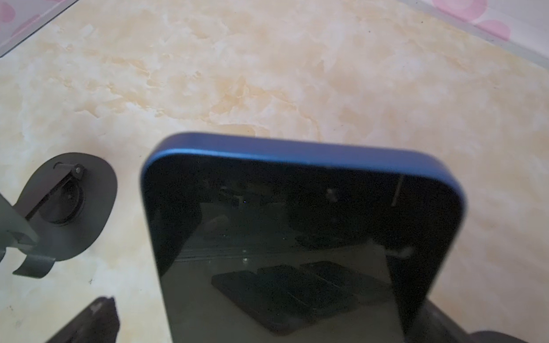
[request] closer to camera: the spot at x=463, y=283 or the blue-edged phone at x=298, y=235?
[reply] The blue-edged phone at x=298, y=235 is closer.
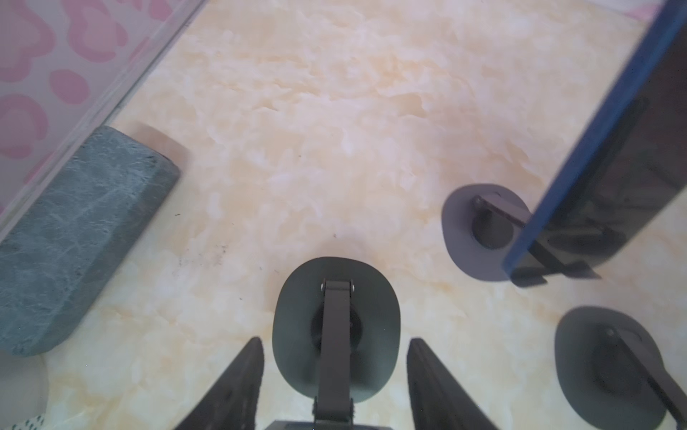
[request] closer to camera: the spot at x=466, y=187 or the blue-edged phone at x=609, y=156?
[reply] The blue-edged phone at x=609, y=156 is closer.
